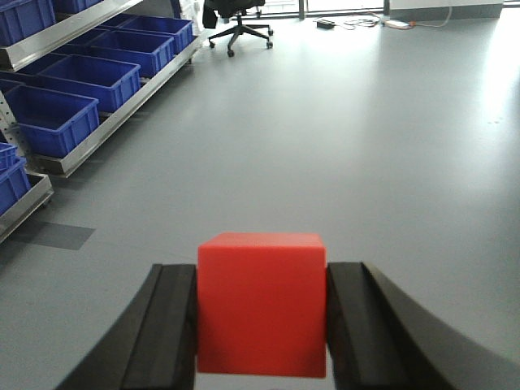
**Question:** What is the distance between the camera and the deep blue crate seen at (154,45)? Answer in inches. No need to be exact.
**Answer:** Roughly 109 inches.

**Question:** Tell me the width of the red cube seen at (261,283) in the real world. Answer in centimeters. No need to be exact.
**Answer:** Around 3 centimeters across.

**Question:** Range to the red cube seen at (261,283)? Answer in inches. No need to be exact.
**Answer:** Its depth is about 4 inches.

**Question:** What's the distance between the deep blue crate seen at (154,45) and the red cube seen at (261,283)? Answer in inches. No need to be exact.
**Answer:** Estimated: 115 inches.

